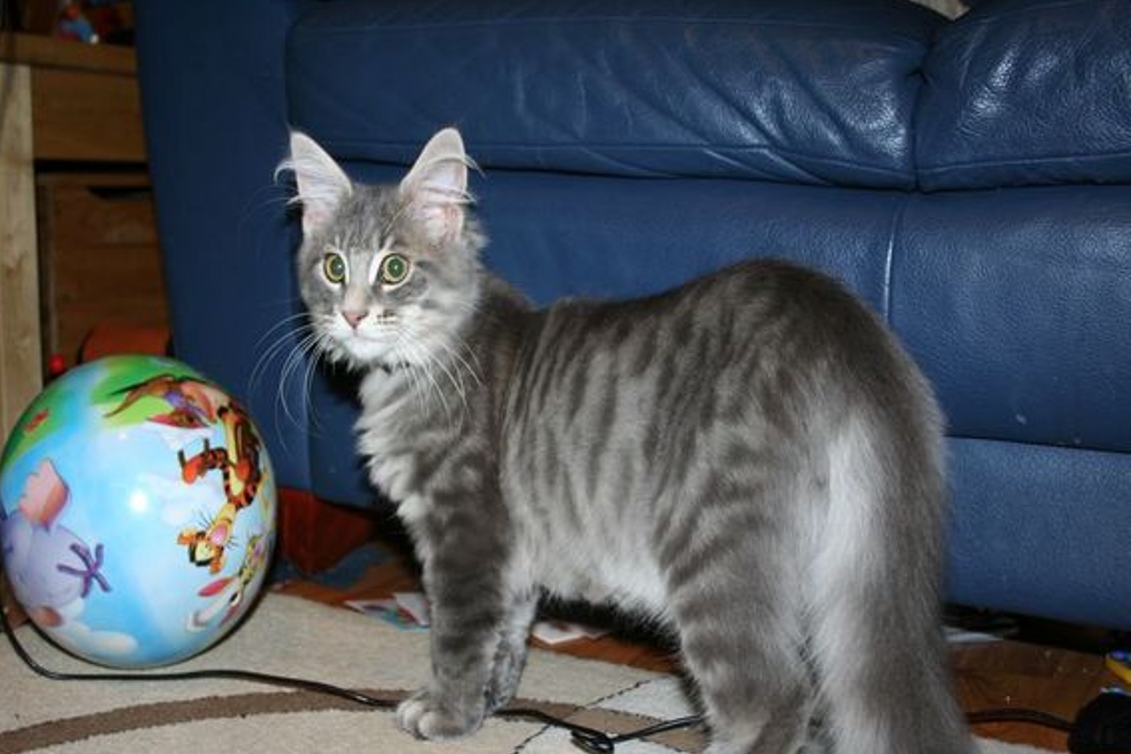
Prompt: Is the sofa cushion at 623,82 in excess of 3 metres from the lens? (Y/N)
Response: N.

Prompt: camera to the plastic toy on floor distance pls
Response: 1.47 metres.

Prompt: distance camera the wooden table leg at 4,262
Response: 2.06 metres.

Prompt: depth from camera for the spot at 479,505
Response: 1.51 metres.

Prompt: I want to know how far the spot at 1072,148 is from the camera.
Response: 1.42 metres.

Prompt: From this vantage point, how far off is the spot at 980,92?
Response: 1.46 metres.

